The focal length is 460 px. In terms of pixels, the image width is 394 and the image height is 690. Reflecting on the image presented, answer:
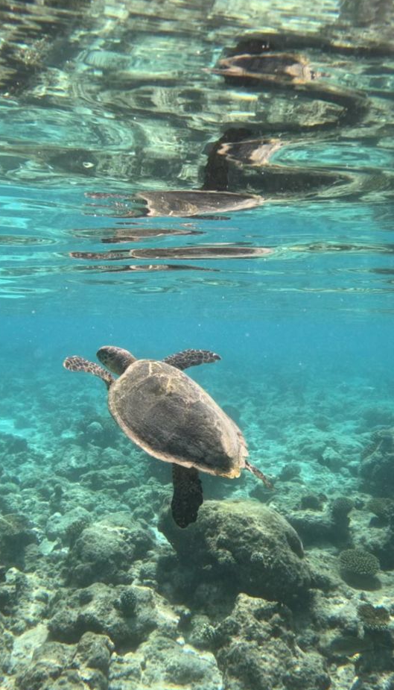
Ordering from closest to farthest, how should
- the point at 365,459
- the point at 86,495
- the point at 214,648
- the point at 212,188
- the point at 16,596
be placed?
the point at 214,648 → the point at 16,596 → the point at 212,188 → the point at 86,495 → the point at 365,459

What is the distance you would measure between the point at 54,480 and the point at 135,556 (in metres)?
7.85

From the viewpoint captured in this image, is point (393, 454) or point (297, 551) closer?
point (297, 551)

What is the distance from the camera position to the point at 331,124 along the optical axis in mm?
9217

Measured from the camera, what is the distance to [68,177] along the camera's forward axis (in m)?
11.9

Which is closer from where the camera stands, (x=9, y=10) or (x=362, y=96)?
(x=9, y=10)

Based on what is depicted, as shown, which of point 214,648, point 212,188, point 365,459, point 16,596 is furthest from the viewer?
point 365,459

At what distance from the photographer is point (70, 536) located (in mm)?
11795

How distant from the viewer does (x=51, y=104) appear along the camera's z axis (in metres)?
8.36

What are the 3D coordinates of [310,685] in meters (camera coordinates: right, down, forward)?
(1.72, 5.17, 6.97)

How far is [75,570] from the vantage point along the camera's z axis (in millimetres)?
9529

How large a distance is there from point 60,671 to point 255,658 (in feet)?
9.49

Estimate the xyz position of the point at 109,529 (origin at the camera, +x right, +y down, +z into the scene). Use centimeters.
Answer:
(-203, 430, 1065)

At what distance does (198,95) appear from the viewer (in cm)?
820

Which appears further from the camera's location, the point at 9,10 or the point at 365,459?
the point at 365,459

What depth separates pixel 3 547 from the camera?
11.2 m

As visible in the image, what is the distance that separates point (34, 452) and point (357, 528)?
14980mm

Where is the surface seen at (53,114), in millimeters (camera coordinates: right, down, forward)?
(-2701, -4313, 8719)

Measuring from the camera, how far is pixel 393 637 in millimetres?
7724

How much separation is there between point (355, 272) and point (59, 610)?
21.1 m

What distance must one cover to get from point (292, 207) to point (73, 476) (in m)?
12.9

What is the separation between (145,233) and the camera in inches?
668

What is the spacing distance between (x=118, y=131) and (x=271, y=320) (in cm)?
4883
